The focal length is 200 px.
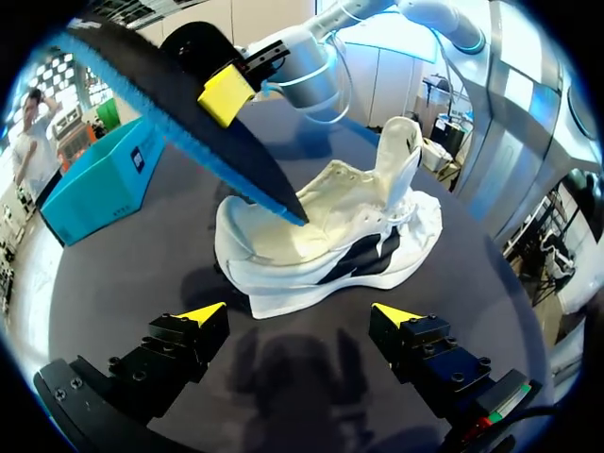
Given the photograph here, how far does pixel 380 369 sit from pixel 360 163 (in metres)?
0.38

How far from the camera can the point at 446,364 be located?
43 millimetres

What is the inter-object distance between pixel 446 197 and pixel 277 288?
0.39 m

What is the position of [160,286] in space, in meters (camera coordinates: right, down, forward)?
(-0.188, 0.074, 0.214)

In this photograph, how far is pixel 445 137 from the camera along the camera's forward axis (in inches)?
67.77

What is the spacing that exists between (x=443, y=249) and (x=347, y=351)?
0.21m

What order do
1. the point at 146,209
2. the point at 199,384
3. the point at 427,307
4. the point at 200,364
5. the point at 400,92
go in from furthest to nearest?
the point at 400,92
the point at 146,209
the point at 427,307
the point at 199,384
the point at 200,364

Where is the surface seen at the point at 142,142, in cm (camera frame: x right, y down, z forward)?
(-39.3, -22.2, 34.1)

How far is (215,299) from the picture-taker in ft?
0.69

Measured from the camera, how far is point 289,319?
0.20 meters

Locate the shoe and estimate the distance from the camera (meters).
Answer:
[330,245], 0.150 meters

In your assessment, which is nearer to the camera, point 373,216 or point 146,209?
point 373,216

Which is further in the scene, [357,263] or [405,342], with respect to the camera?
[357,263]

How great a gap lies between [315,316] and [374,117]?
272.9 centimetres

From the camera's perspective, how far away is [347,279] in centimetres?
19.8

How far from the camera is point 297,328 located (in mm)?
191

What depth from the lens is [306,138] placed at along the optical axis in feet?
1.58

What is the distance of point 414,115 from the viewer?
1.96 metres
